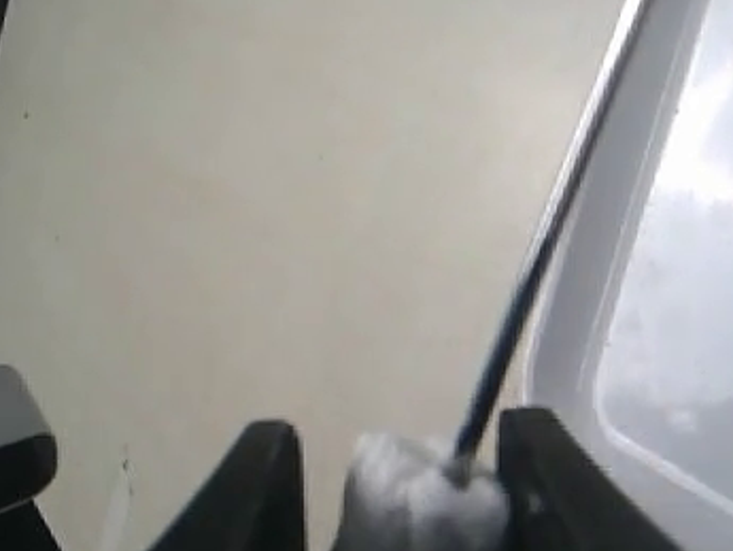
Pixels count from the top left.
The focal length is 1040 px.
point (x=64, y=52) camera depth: 63.9 cm
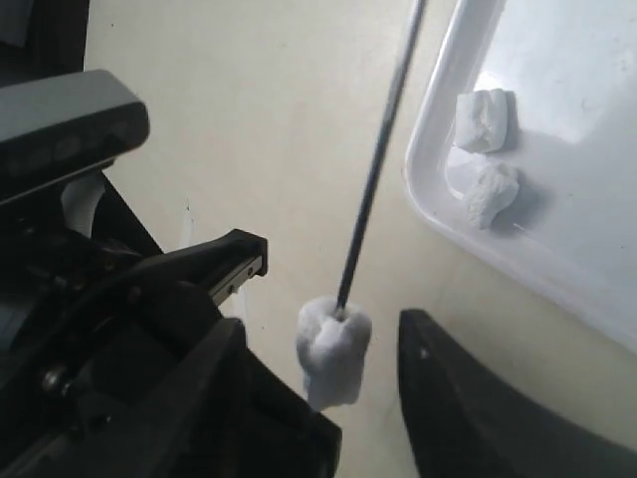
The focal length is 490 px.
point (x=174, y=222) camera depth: 48.4 cm
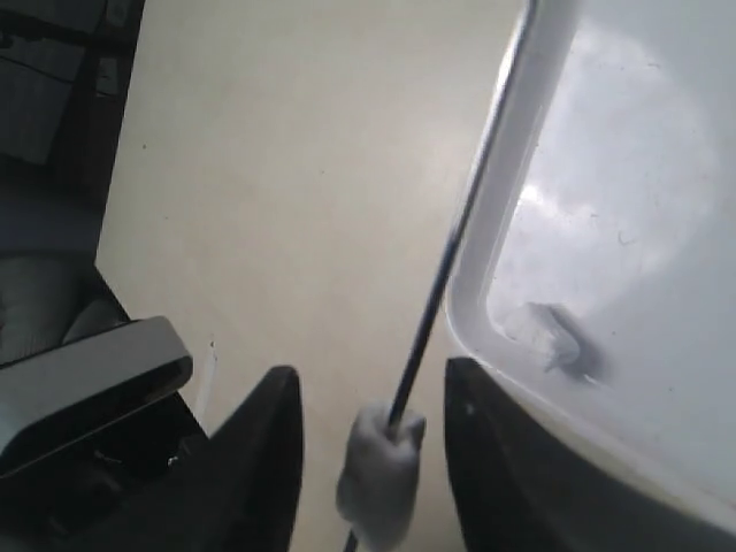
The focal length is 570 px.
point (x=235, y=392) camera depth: 43.5 cm
